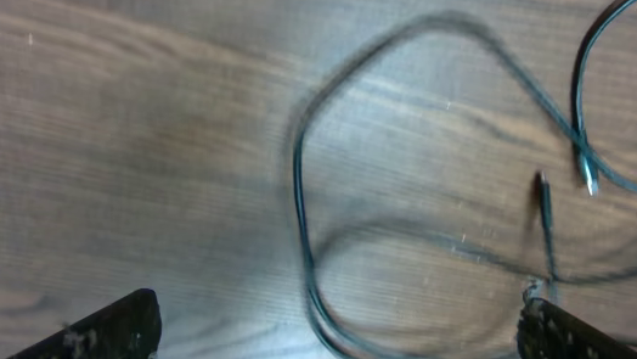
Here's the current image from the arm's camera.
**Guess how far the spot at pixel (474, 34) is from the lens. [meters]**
0.234m.

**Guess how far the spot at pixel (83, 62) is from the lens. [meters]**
0.216m.

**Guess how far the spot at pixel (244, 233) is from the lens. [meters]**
0.242m.

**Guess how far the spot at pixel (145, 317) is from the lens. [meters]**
0.092m.

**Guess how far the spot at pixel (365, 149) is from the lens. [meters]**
0.240m.

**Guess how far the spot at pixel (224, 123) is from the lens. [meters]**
0.229m.

